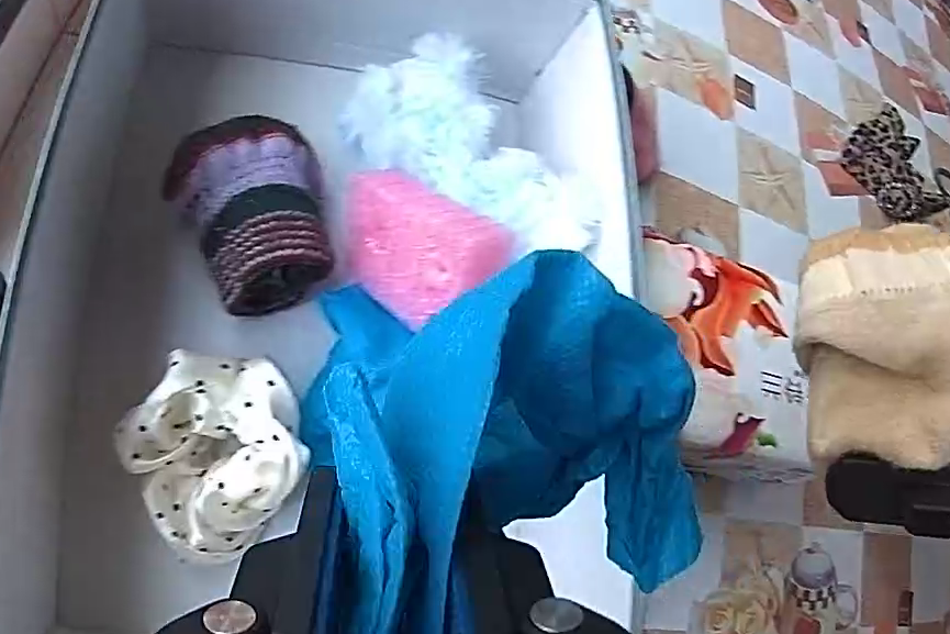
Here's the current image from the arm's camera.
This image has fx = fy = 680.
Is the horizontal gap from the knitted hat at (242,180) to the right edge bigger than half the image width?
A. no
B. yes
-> B
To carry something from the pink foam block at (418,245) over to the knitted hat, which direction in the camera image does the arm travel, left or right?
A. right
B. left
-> B
